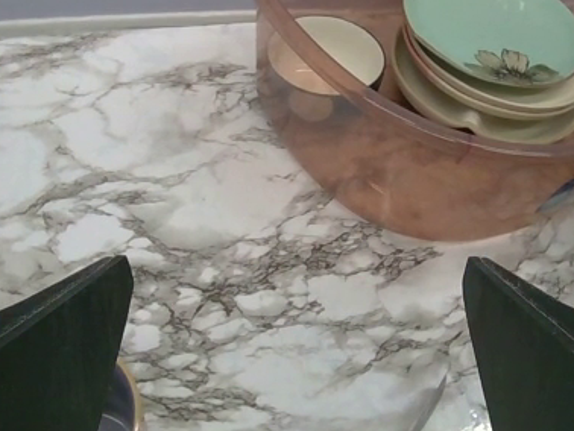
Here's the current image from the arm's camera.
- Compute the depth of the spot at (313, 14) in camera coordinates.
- Maybe 61.9 centimetres.
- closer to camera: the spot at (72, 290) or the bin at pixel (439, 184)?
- That's the spot at (72, 290).
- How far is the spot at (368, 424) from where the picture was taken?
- Depth: 42.5 centimetres.
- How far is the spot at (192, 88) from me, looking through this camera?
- That's 59.3 centimetres.
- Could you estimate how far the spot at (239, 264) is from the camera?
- 48.6 centimetres.
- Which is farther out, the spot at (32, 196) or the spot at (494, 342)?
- I'd go with the spot at (32, 196).
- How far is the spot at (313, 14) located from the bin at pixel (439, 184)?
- ~27.7 centimetres
